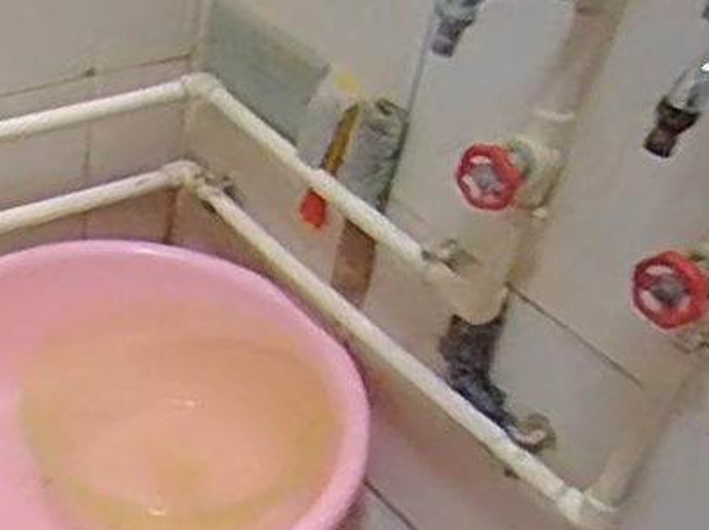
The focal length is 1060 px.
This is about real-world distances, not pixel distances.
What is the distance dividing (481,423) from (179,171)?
461mm

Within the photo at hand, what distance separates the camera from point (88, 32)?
1263 mm

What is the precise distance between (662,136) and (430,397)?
456 millimetres

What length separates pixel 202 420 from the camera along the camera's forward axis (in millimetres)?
1058

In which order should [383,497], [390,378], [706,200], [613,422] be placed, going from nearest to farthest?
[706,200]
[613,422]
[390,378]
[383,497]

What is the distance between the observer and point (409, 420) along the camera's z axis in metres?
1.050

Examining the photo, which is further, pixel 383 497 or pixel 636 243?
pixel 383 497

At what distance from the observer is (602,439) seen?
3.036 feet

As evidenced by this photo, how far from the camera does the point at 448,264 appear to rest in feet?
3.143

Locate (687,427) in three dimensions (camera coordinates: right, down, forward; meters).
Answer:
(0.241, 0.119, 0.808)

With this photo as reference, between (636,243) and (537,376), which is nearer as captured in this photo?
(636,243)

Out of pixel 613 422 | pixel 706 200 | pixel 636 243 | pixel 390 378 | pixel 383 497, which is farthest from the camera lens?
pixel 383 497

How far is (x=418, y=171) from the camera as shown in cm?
94.8

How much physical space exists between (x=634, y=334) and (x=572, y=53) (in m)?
0.233

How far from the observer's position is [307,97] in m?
1.043

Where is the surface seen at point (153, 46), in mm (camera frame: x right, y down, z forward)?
(-233, -253, 1216)

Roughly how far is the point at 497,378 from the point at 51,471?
1.391ft

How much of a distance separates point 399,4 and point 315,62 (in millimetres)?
117

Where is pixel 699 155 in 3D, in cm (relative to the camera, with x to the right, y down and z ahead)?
(21.6, -6.9, 70.3)

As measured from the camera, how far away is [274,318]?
111.2 centimetres

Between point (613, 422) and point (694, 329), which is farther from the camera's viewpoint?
point (613, 422)

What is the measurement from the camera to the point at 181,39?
118.4 cm

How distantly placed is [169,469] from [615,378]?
0.427 m
